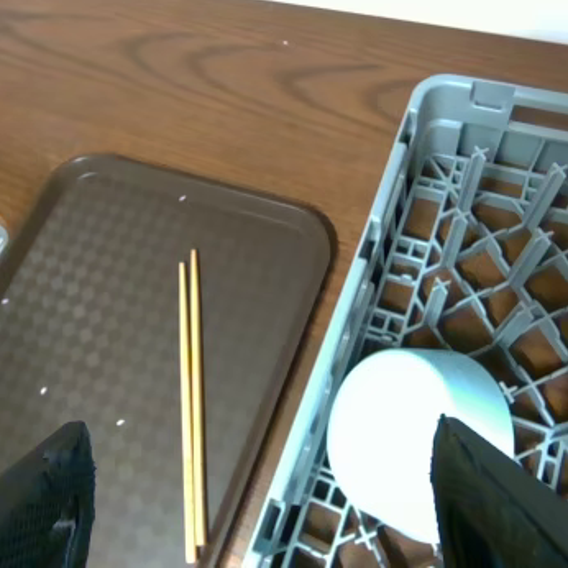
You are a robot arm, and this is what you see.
How far should the hand move laterally to line up with the chopstick at column 183, row 289 in cm? A rough figure will do. Format: JSON Positive means right.
=> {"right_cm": -8}
remaining end effector advance to the chopstick at column 183, row 289 in cm? A rough figure will do. Format: JSON
=> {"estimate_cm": 35}
